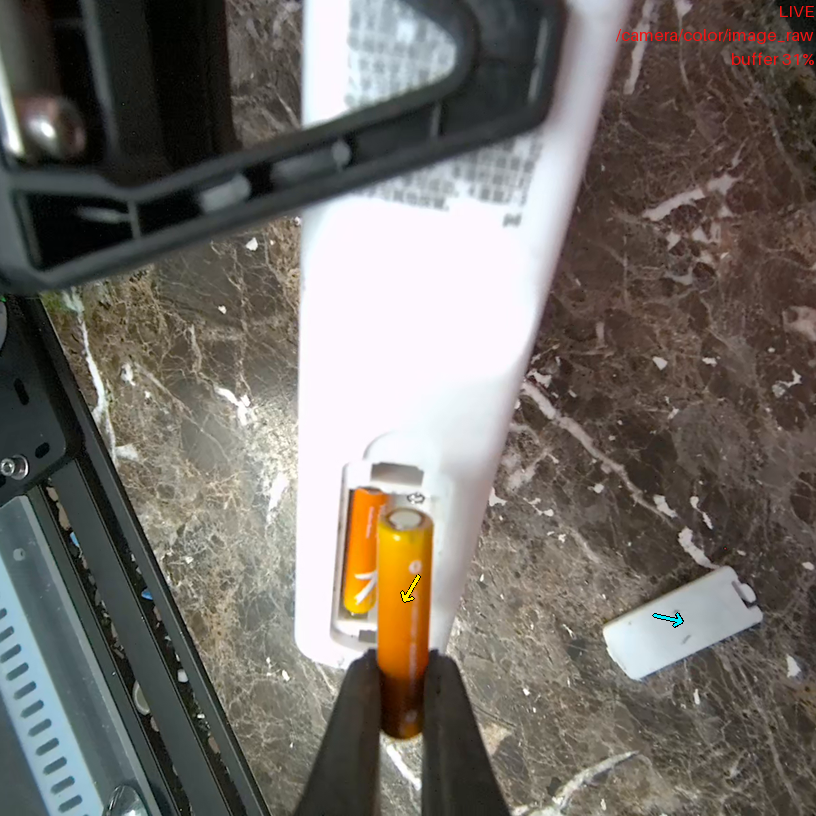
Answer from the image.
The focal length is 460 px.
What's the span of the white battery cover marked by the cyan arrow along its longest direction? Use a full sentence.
Based on the photo, the length of the white battery cover marked by the cyan arrow is estimated at 64 mm.

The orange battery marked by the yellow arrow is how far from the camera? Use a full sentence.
The z-distance from the camera to the orange battery marked by the yellow arrow is 81 mm.

